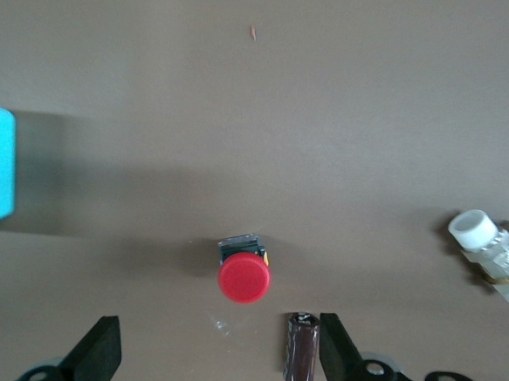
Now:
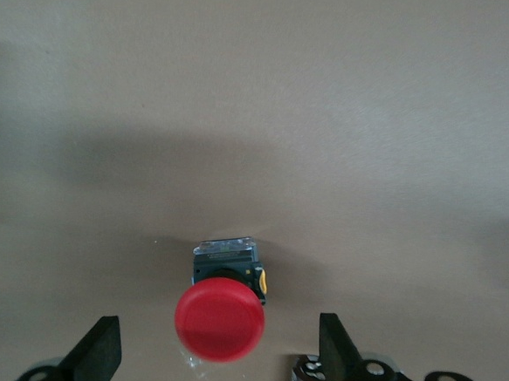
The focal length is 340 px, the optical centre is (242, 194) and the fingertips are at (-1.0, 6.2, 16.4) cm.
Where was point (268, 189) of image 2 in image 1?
[263, 201]
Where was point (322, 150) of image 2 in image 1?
[296, 173]
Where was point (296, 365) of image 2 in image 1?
[291, 318]
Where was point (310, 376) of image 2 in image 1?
[300, 323]
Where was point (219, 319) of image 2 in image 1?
[244, 275]
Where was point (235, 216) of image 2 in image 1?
[242, 220]
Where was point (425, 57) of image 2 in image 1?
[356, 110]
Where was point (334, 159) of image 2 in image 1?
[305, 178]
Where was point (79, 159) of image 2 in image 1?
[136, 189]
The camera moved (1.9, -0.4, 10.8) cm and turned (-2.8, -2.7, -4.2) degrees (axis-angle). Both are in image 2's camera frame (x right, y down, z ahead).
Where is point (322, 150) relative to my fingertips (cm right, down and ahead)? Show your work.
Match in image 1: (296, 173)
Lens distortion: small
Without the rotation = (296, 173) rotated by (2.8, 2.7, 4.2) degrees = (315, 161)
Disparity in y = 161 − 150 = 11 px
Pixels from centre = 161 − 194 = -33 px
Depth = (focal length × move down − pixels from centre × move ahead) / disparity = (340 × (-0.4) − (-33) × 10.8) / 11 = (-136 − (-356.4)) / 11 = 220.4 / 11 = 20.0 cm
Right of the camera = (x − centre x) × depth / focal length = (322 − 242) × 20.0 / 340 = 4.7 cm
Down from the camera = (y − centre y) × depth / focal length = (150 − 194) × 20.0 / 340 = -2.6 cm
From the fingertips = (right, down, depth) − fingertips = (4.7, -2.6, 20.0) − (-1.0, 6.2, 16.4) = (5.7, -8.8, 3.6) cm
Would the fingertips close on that exact spot? no
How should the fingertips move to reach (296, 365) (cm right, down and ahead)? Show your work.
Match in image 1: (291, 318)
Lens distortion: small
Without the rotation = (291, 318) rotated by (2.8, 2.7, 4.2) degrees = (298, 304)
Disparity in y = 304 − 365 = -61 px
Pixels from centre = 304 − 194 = 110 px
Depth = (focal length × move down − pixels from centre × move ahead) / disparity = (340 × (-0.4) − 110 × 10.8) / (-61) = (-136 − 1188) / (-61) = -1324 / (-61) = 21.7 cm
Right of the camera = (x − centre x) × depth / focal length = (296 − 242) × 21.7 / 340 = 3.4 cm
Down from the camera = (y − centre y) × depth / focal length = (365 − 194) × 21.7 / 340 = 10.9 cm
From the fingertips = (right, down, depth) − fingertips = (3.4, 10.9, 21.7) − (-1.0, 6.2, 16.4) = (4.4, 4.7, 5.3) cm
Would the fingertips close on that exact spot? no
